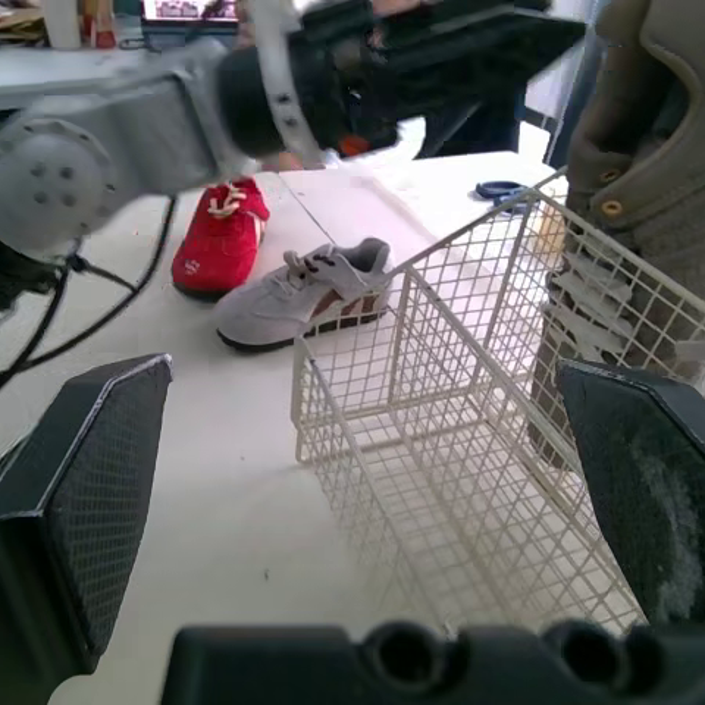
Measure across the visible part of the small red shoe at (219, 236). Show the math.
Real size ≈ 6.8 cm
Opposite edges: (192, 224), (256, 253)
Size in the image = √((256 − 192)² + (253 − 224)²) = 70 px
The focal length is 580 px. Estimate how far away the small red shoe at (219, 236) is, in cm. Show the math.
Distance from the camera = focal length × real size ÷ size in the image = 580 × 6.8 ÷ 70 = 56.3 cm
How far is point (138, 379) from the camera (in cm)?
8.7
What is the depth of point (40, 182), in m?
0.23
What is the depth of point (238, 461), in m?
0.38
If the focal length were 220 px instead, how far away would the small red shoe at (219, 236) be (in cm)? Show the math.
Distance from the camera = focal length × real size ÷ size in the image = 220 × 6.8 ÷ 70 = 21.4 cm
